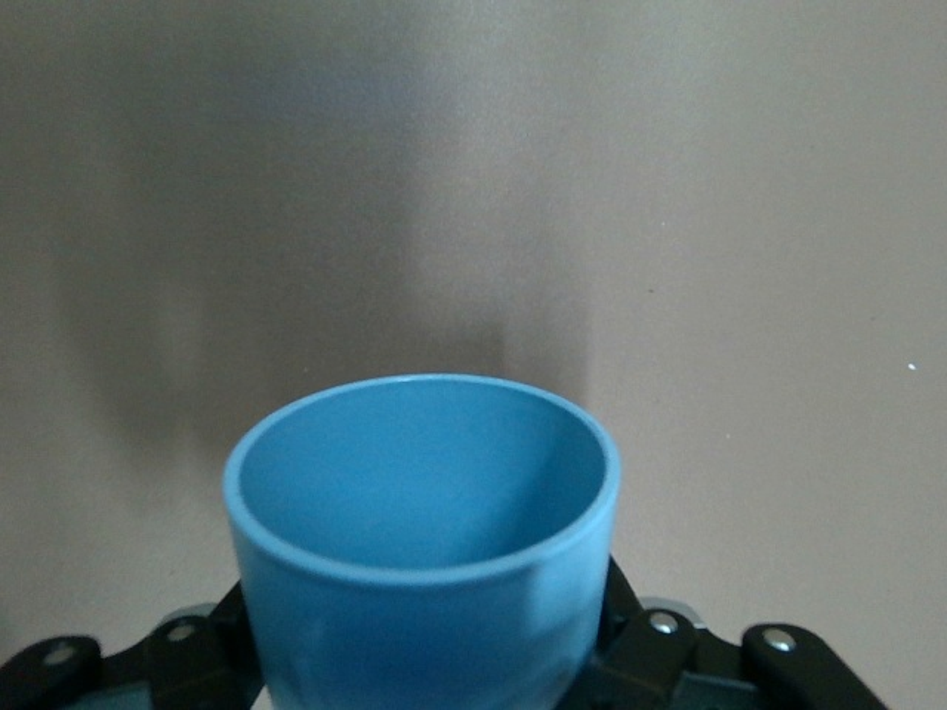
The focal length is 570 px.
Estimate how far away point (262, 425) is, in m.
0.129
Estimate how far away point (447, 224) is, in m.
0.175
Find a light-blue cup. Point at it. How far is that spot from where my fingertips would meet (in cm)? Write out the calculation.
Where the fingertips would meet: at (439, 565), depth ≈ 16.4 cm
Light-blue cup: at (422, 518), depth ≈ 15.5 cm
Ahead = object depth - fingertip depth = 15.5 - 16.4 = -0.9 cm
Right of the fingertips ≈ -0.4 cm
Down from the fingertips ≈ -1.6 cm
Distance = √(ahead² + right² + down²) = √((-0.9)² + (-0.4)² + (-1.6)²) = 1.9 cm
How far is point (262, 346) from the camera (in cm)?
17.0
